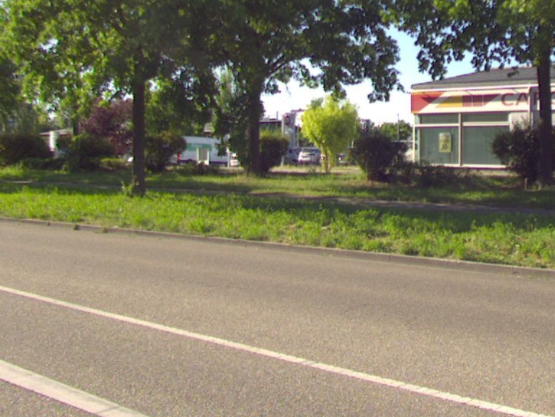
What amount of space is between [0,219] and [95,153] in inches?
810

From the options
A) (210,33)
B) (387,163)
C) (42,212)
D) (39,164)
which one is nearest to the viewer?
(42,212)

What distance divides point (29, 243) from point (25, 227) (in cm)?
394

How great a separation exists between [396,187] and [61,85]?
36.0 feet

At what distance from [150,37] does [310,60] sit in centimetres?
1387

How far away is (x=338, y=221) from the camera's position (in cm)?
1433

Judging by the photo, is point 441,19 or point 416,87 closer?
point 441,19

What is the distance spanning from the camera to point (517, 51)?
2062 centimetres

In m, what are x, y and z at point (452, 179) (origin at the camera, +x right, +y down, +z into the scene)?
(5.50, -0.87, 23.70)

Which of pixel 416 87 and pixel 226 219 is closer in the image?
pixel 226 219

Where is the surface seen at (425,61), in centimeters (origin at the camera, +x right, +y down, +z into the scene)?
(430, -412, 2161)

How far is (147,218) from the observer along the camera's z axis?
1660 centimetres

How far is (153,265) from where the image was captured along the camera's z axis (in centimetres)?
1134

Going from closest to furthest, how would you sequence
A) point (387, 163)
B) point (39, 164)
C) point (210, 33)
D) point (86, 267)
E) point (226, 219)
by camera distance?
point (86, 267) < point (226, 219) < point (210, 33) < point (387, 163) < point (39, 164)

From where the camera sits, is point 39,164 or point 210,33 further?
point 39,164

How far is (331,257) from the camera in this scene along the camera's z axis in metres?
12.3

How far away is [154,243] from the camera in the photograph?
48.0 ft

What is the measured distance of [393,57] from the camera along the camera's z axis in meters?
28.2

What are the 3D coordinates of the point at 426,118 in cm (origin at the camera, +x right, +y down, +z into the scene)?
(735, -428, 3675)

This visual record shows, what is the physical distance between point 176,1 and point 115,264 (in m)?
10.8

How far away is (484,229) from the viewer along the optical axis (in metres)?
12.4

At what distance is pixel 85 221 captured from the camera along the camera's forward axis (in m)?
17.3

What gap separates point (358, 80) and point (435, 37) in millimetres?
4396
